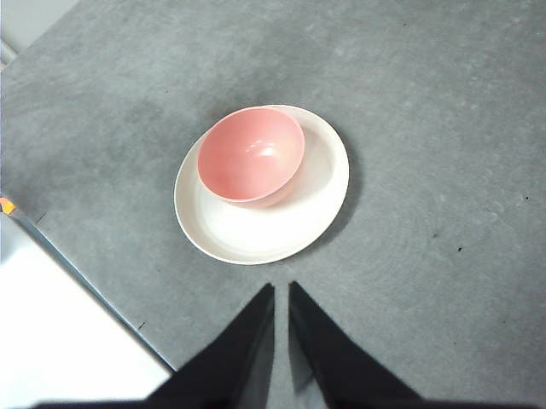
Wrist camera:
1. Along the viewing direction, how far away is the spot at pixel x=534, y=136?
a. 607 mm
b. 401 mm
b
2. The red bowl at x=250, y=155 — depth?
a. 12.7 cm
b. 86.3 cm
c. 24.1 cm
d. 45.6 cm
d
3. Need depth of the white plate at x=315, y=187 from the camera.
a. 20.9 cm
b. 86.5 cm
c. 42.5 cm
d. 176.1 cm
c
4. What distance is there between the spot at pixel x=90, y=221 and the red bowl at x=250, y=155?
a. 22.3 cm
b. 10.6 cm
a
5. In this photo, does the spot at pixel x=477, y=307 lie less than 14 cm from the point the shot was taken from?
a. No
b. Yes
a
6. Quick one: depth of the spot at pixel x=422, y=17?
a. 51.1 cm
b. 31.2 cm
a
